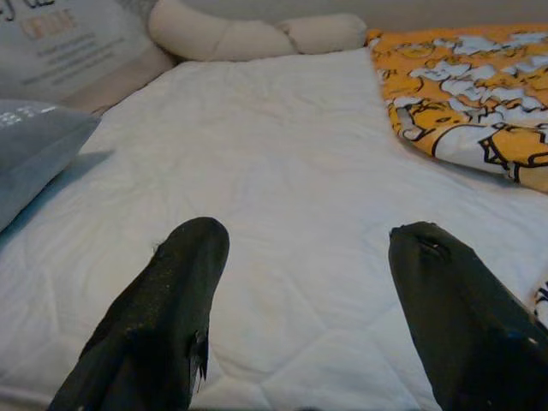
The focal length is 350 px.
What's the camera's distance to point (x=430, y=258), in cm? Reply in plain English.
The depth of point (x=430, y=258) is 7.9 centimeters.

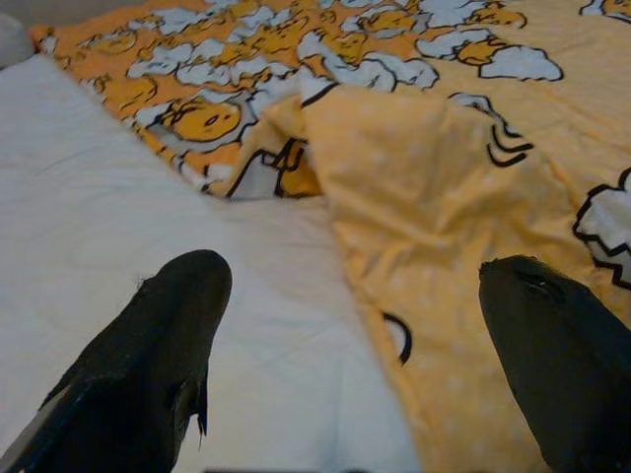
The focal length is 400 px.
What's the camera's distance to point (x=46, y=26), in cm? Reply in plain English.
The depth of point (x=46, y=26) is 100.1 centimeters.

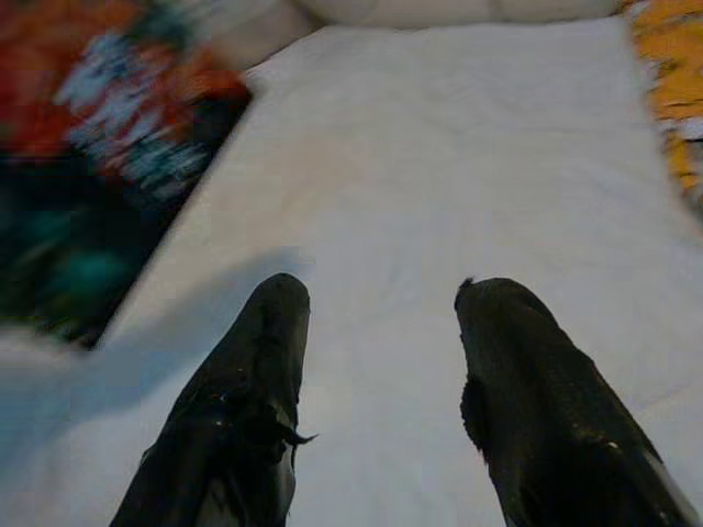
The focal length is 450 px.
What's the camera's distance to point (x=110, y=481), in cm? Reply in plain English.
The depth of point (x=110, y=481) is 28.2 centimeters.

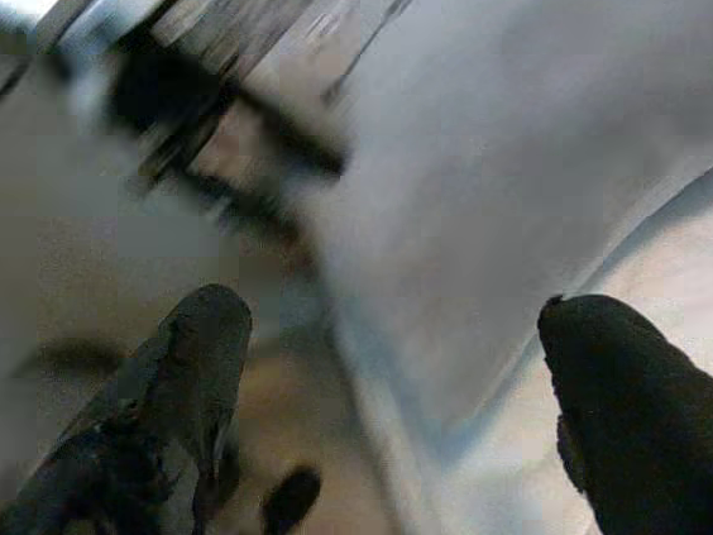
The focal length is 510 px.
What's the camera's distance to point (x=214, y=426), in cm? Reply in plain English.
The depth of point (x=214, y=426) is 7.5 centimeters.

